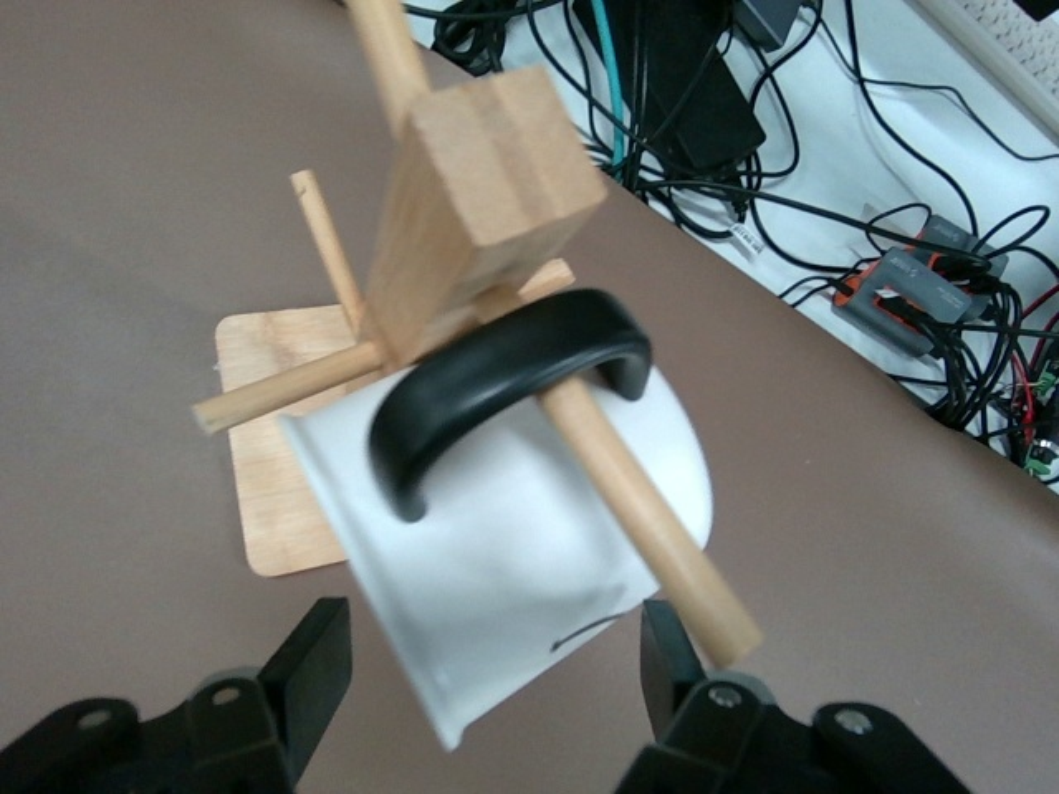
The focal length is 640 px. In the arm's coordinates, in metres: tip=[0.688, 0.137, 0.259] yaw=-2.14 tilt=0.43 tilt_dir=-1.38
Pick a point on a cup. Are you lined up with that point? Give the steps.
Cup: pixel (531, 548)
Going straight down, the gripper lands at: (494, 646)
Offset right in the image ≈ -0.001 m
Offset up in the image ≈ 0.026 m
Image right, in the arm's axes = (cos(yaw), sin(yaw)) = (cos(-2.14), sin(-2.14)) = (-0.539, -0.842)
Image up, in the arm's axes = (-sin(yaw), cos(yaw)) = (0.842, -0.539)
Move = offset right * image right + offset up * image up = -0.001 * (-0.539, -0.842) + 0.026 * (0.842, -0.539) = (0.022, -0.013) m
New position = tip + move = (0.688, 0.137) + (0.022, -0.013) = (0.710, 0.124) m
Length of the move = sqrt(0.022^2 + (-0.013)^2) = 0.026 m
Lined up (within 0.02 m)? 0.026 >= 0.02, so no
